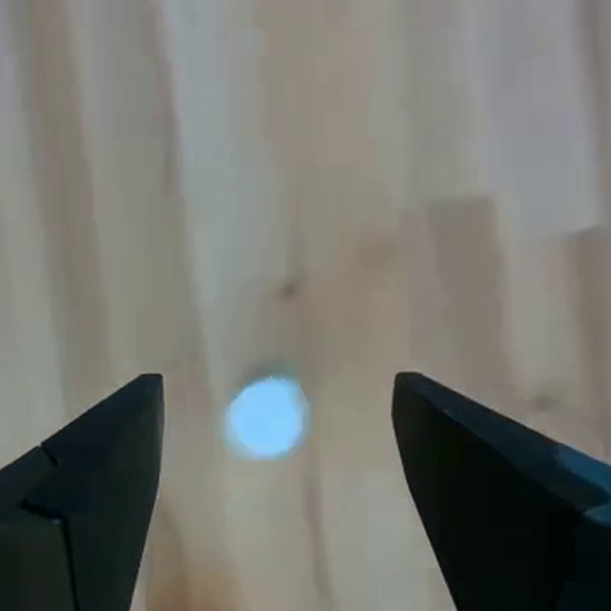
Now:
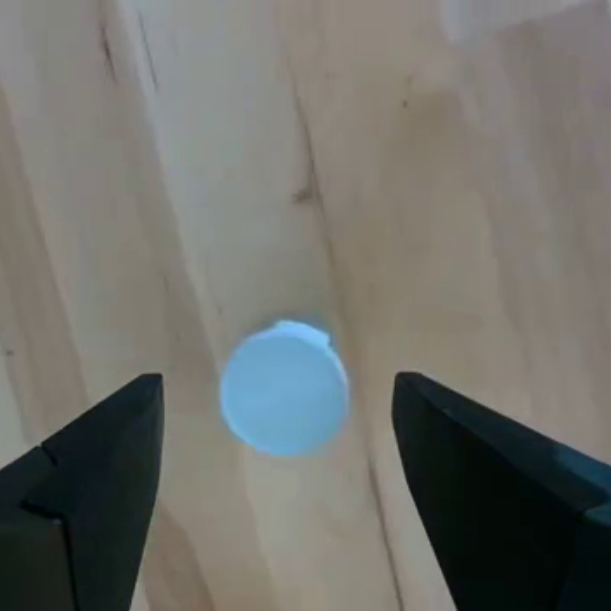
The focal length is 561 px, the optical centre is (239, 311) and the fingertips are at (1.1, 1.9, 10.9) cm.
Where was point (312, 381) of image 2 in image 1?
[284, 413]
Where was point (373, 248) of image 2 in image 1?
[331, 331]
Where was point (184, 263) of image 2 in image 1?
[201, 323]
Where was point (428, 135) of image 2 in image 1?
[377, 267]
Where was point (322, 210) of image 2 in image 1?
[300, 302]
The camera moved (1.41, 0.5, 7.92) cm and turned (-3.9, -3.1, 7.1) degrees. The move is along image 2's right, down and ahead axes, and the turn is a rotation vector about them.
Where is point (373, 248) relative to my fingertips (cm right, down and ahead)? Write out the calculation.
Match in image 1: (331, 331)
Lens distortion: small
Without the rotation = (331, 331) rotated by (3.9, 3.1, -7.1) degrees = (362, 279)
Shift in y = 279 - 248 = 31 px
Pixels from centre = 279 - 311 = -32 px
Depth = (focal length * move down - pixels from centre * move ahead) / shift = (561 * 0.5 - (-32) * 7.92) / 31 = (280.5 - (-253.44)) / 31 = 533.94 / 31 = 17.2 cm
Right of the camera = (x - centre x) * depth / focal length = (373 - 239) * 17.2 / 561 = 4.1 cm
Down from the camera = (y - centre y) * depth / focal length = (248 - 311) * 17.2 / 561 = -1.9 cm
Offset = (right, down, depth) - fingertips = (4.1, -1.9, 17.2) - (1.1, 1.9, 10.9) = (3.0, -3.8, 6.3) cm
Between the fingers? no
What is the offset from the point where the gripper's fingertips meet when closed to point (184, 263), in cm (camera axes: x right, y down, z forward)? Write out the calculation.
Match in image 1: (201, 323)
Lens distortion: small
Without the rotation = (201, 323) rotated by (3.9, 3.1, -7.1) degrees = (231, 288)
Shift in x = 231 - 184 = 47 px
Pixels from centre = 231 - 239 = -8 px
Depth = (focal length * move right - pixels from centre * move ahead) / shift = (561 * 1.41 - (-8) * 7.92) / 47 = (791.01 - (-63.36)) / 47 = 854.37 / 47 = 18.2 cm
Right of the camera = (x - centre x) * depth / focal length = (184 - 239) * 18.2 / 561 = -1.8 cm
Down from the camera = (y - centre y) * depth / focal length = (263 - 311) * 18.2 / 561 = -1.6 cm
Offset = (right, down, depth) - fingertips = (-1.8, -1.6, 18.2) - (1.1, 1.9, 10.9) = (-2.9, -3.5, 7.3) cm
Between the fingers? no
